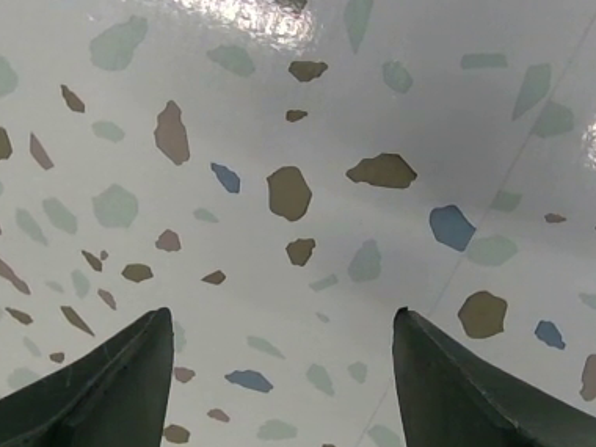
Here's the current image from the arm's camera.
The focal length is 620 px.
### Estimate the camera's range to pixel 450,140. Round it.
About 17 cm.

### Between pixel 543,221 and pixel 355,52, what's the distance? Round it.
Roughly 7 cm in a straight line.

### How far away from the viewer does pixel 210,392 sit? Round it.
Pixel 210,392 sits about 25 cm away.

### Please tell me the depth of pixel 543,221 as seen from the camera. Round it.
17 cm or so.

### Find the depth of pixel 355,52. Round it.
About 16 cm from the camera.

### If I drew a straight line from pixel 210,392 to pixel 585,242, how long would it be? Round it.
The distance is about 16 cm.

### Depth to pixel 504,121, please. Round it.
16 cm from the camera.

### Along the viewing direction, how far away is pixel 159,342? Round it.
Roughly 13 cm from the viewpoint.

